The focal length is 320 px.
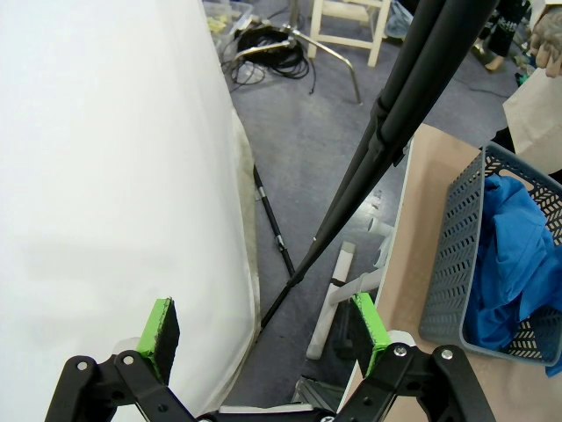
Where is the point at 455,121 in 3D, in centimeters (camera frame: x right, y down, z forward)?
(106.1, -56.2, 162.2)

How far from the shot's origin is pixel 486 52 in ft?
6.251

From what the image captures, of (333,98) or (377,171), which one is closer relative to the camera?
(377,171)

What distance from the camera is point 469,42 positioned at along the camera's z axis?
0.441ft

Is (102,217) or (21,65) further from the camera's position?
(102,217)

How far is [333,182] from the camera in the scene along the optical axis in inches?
57.45

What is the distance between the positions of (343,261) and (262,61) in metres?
1.181

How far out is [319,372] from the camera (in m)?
1.211

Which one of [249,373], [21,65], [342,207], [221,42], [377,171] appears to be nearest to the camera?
[21,65]

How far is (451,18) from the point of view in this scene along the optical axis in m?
0.126

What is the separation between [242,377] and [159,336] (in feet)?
4.078

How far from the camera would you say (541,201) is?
1.416ft

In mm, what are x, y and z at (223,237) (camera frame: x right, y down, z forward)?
(-147, 59, 887)

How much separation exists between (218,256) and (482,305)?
60.8 centimetres

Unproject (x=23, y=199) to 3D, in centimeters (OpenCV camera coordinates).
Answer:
(-20.5, -1.4, 20.1)

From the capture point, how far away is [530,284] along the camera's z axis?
355 mm

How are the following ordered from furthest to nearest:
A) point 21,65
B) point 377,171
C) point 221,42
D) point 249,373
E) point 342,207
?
point 221,42
point 249,373
point 342,207
point 377,171
point 21,65

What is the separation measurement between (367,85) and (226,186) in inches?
43.79

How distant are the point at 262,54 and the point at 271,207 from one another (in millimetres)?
921

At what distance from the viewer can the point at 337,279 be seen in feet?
4.305

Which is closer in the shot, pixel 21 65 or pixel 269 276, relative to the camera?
pixel 21 65

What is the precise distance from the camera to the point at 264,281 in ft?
4.305

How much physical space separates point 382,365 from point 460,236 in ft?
1.245
